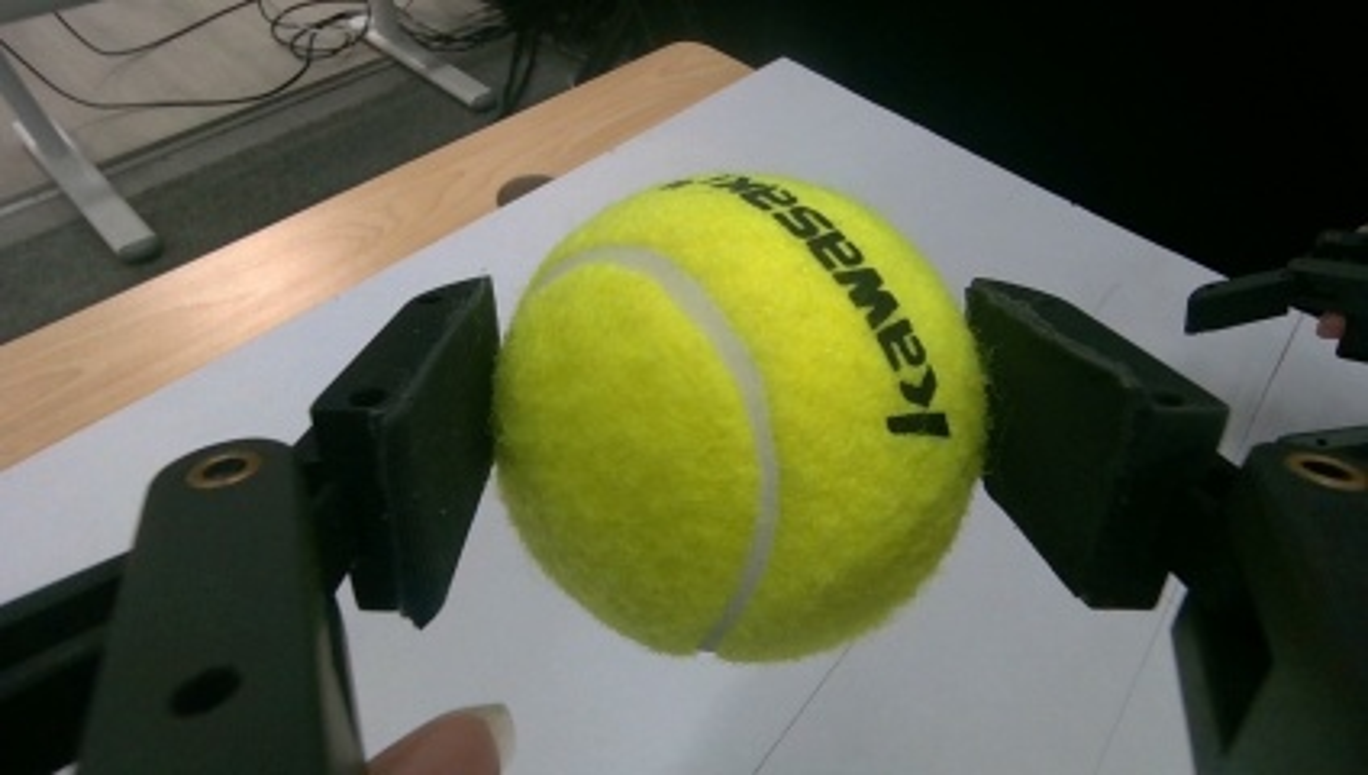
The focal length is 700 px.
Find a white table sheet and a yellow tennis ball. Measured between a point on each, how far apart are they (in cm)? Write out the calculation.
White table sheet: pixel (1005, 679), depth: about 27.1 cm
Yellow tennis ball: pixel (737, 418), depth: about 6.3 cm
Difference across the image: about 16.4 cm
Depth difference = 27.1 - 6.3 = 20.8 cm
Straight-line distance = sqrt(difference across the image^2 + depth difference^2) = sqrt(16.4^2 + 20.8^2) = 26.5 cm
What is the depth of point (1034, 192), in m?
0.487
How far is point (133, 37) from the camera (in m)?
1.775
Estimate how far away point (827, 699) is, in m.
0.260
